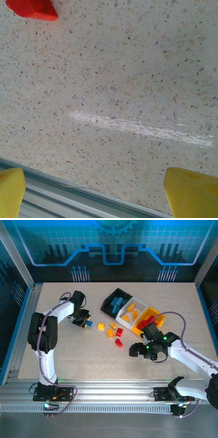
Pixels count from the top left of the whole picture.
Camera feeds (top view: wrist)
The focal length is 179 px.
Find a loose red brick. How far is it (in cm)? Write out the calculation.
Pixel: (32, 9)
Edges: (12, 10), (55, 10)
Apparent size = 55 - 12 = 43 px
Real size ≈ 3.6 cm
Depth = focal length · real size / apparent size = 179 · 3.6 / 43 = 15.0 cm
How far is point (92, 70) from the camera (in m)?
0.165
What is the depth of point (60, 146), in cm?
21.3
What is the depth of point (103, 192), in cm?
20.9
